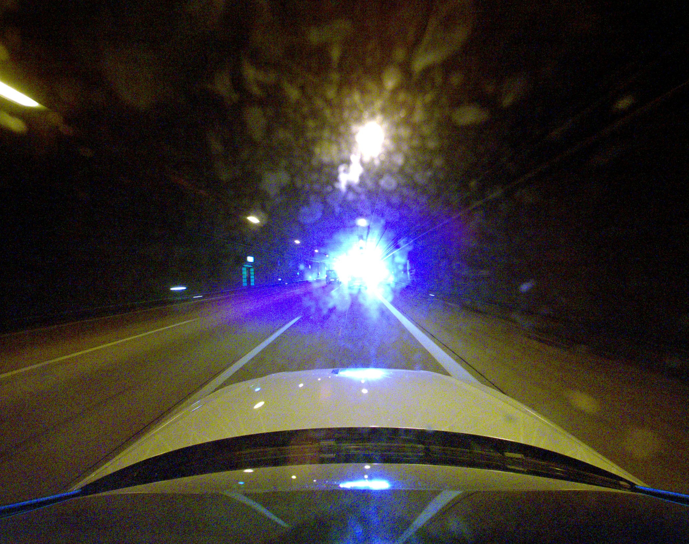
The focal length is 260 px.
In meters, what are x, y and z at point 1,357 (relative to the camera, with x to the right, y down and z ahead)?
(-6.59, 1.64, 4.89)

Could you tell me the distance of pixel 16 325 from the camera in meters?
7.52

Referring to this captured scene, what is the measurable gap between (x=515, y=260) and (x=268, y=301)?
11.9 metres

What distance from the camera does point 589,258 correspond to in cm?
577

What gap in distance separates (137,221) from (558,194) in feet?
55.8

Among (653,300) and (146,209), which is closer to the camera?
(653,300)

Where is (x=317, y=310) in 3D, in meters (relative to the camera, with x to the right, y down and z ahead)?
(-1.32, 1.65, 10.74)

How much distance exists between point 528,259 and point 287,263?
3490cm

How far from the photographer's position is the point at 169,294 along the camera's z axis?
14.9 meters

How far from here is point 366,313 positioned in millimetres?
9637

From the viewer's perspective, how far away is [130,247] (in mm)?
12481

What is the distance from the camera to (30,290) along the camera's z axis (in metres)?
8.61

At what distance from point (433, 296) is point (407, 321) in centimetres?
751

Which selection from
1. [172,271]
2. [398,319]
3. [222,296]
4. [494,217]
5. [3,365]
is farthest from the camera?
[222,296]

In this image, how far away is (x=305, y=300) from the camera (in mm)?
14542

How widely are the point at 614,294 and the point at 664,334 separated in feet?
3.37

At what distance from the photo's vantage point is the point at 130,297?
40.6 ft

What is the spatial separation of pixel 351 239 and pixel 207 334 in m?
22.6

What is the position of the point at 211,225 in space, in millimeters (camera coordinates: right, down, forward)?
(-9045, -2910, 16924)

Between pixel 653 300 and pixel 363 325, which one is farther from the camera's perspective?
pixel 363 325

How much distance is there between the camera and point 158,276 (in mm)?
14238

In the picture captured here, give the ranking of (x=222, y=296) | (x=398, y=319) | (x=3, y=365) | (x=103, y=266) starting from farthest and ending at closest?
(x=222, y=296), (x=103, y=266), (x=398, y=319), (x=3, y=365)

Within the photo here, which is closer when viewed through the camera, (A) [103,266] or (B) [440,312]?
(B) [440,312]
